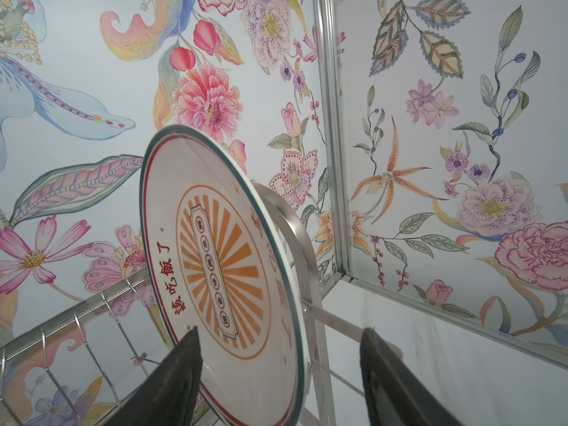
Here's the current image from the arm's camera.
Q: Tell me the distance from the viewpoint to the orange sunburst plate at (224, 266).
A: The camera is 170 mm from the orange sunburst plate at (224, 266).
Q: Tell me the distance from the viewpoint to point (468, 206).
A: The camera is 490 mm from point (468, 206).
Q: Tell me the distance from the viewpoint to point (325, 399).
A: The camera is 226 mm from point (325, 399).
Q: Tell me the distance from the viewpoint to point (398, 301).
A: The camera is 594 mm from point (398, 301).
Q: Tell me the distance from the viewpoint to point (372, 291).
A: The camera is 638 mm from point (372, 291).
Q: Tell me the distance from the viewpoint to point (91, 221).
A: The camera is 308 mm from point (91, 221).
